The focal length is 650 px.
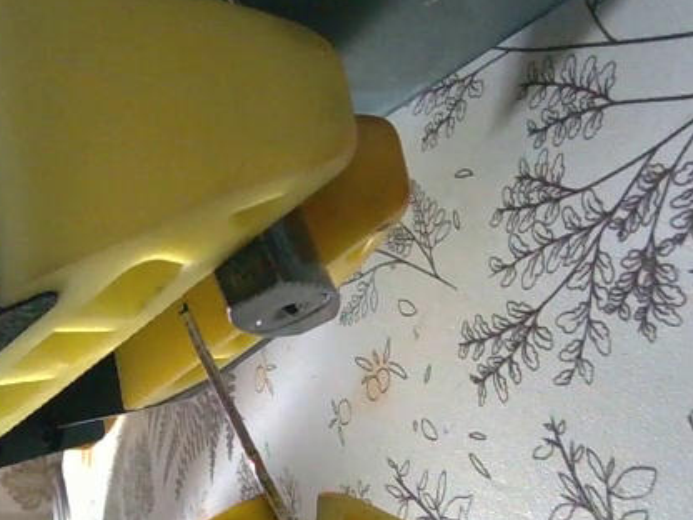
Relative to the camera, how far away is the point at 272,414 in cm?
17.7

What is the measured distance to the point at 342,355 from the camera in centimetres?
14.6

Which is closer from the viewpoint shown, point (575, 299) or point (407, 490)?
point (575, 299)

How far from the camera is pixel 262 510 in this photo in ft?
0.272

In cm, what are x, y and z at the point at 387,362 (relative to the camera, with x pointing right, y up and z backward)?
(0.8, -2.0, -13.0)

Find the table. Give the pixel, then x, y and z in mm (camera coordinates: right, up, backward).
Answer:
(615,387), at (33, -16, -83)

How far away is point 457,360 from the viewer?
0.111 meters

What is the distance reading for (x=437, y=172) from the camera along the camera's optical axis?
12.4cm

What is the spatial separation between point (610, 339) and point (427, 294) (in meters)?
0.041

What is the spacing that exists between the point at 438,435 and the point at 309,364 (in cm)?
5.5

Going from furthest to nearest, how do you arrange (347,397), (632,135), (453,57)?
(347,397) → (453,57) → (632,135)

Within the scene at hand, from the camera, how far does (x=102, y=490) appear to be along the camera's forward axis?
40.6 centimetres

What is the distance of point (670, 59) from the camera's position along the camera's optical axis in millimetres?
84

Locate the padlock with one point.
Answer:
[279,292]

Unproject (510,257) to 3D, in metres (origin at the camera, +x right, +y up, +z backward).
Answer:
(0.025, 0.000, -0.103)

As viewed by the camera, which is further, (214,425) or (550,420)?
(214,425)

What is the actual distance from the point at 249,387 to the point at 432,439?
0.093 m

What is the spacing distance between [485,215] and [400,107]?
1.48 inches

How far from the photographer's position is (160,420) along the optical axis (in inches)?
11.30

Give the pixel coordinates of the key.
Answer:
(240, 429)
